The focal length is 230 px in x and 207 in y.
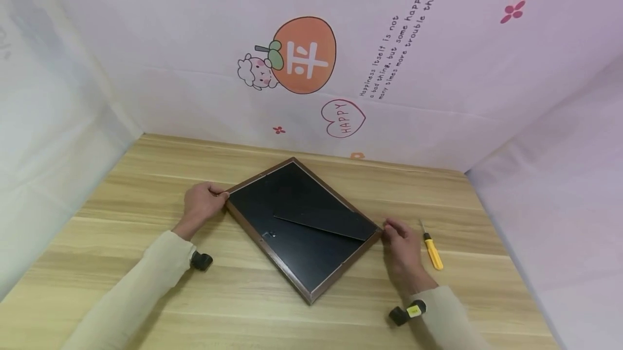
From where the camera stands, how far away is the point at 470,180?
748 millimetres

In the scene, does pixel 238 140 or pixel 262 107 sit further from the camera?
pixel 238 140

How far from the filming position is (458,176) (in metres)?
0.736

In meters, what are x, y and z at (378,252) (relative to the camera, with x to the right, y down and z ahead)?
(0.166, 0.198, 0.527)

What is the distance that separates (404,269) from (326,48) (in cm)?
48.0

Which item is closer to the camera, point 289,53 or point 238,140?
point 289,53

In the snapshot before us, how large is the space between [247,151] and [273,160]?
0.086m

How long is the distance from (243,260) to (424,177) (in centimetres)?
56.6

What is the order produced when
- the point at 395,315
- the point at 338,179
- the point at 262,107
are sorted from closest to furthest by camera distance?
the point at 395,315
the point at 262,107
the point at 338,179

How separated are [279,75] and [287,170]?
26.0 cm

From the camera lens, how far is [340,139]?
647 mm

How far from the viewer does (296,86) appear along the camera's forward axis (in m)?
0.499

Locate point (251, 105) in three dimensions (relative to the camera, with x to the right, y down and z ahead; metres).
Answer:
(-0.131, -0.188, 0.563)

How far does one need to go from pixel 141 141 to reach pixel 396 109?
2.257 feet

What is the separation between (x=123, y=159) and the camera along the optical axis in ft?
1.964

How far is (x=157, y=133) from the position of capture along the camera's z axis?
2.215 feet

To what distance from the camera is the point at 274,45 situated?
16.82 inches

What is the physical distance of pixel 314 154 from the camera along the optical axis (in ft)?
2.284

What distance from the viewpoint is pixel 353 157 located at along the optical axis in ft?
2.347

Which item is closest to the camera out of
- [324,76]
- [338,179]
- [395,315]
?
[395,315]

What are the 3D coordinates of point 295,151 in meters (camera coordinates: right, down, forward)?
(-0.029, -0.076, 0.695)

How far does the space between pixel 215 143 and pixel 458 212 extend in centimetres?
71.9

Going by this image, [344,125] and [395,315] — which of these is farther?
[344,125]
